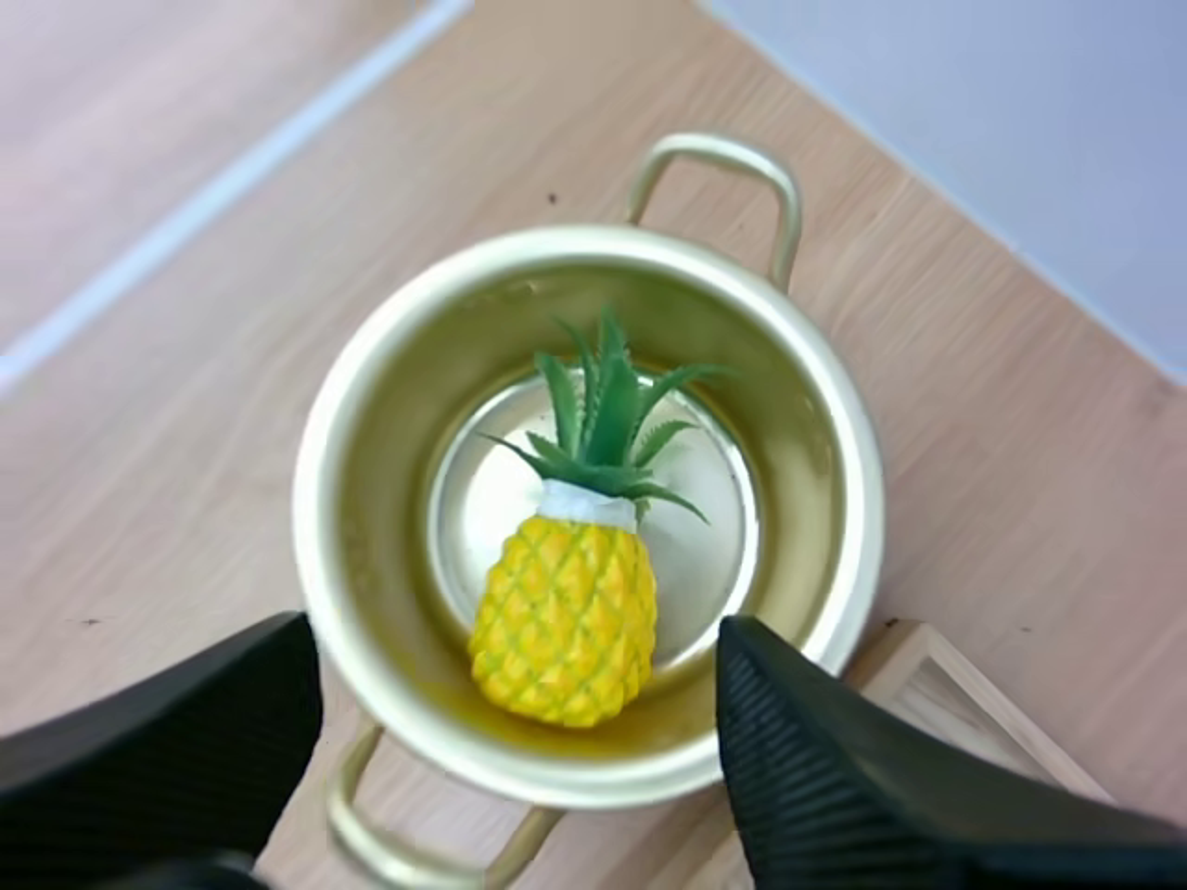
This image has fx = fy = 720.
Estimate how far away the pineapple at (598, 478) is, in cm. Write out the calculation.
Real span: about 12.3 cm
Edge pixels: (569, 726), (617, 326)
Apparent span = sqrt((617 - 569)^2 + (726 - 326)^2) = 403 px
Distance from the camera = focal length * real span / apparent span = 720 * 12.3 / 403 = 22.0 cm
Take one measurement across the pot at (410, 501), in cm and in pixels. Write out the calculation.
Real span: about 16.5 cm
Edge pixels: (442, 259), (700, 789)
Apparent span = sqrt((700 - 442)^2 + (789 - 259)^2) = 589 px
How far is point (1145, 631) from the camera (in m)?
0.256
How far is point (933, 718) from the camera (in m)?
0.243
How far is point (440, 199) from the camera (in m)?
0.301
